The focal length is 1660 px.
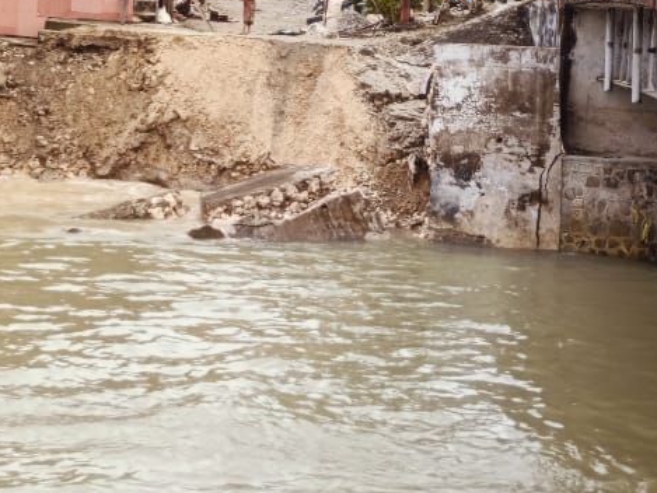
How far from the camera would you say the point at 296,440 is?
50.5 feet

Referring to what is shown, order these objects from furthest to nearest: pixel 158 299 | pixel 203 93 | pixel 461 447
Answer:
pixel 203 93 → pixel 158 299 → pixel 461 447

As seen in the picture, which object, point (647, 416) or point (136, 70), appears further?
point (136, 70)

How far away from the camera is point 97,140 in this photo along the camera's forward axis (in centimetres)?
3128

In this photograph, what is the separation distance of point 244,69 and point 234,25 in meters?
11.0

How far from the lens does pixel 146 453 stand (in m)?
14.8

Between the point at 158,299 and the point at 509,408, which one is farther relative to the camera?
the point at 158,299

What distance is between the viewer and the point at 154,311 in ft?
67.8

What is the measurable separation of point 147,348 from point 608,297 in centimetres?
732

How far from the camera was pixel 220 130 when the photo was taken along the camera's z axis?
30.5 m

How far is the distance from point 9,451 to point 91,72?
1834cm

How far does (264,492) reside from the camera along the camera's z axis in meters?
13.8

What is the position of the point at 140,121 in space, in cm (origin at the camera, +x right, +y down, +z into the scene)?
(-349, -235, 3121)

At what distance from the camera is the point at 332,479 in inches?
558

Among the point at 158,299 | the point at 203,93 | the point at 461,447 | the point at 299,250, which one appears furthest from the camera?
the point at 203,93

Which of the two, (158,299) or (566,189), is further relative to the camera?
(566,189)

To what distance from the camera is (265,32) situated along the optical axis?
40721 mm

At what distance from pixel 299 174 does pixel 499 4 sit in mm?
12627

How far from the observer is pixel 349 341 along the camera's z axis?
64.3 feet

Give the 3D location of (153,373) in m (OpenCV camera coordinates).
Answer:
(-1.83, 1.32, 17.69)

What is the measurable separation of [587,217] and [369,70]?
18.8ft

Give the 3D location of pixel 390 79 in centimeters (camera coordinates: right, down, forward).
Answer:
(113, -308, 3037)

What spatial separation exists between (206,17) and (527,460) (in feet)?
84.2
